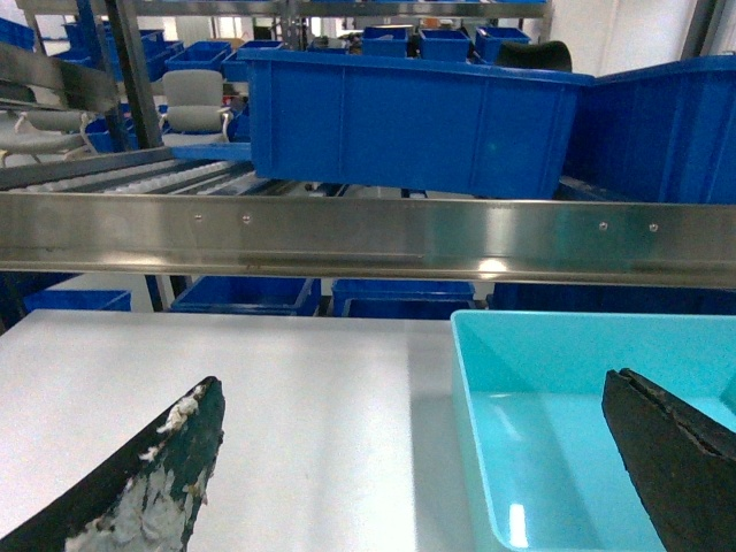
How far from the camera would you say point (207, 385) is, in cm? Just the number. 9.1
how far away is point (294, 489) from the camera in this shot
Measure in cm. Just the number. 39.9
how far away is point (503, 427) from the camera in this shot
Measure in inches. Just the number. 18.0
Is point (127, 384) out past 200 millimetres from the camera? Yes.
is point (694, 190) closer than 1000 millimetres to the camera Yes.
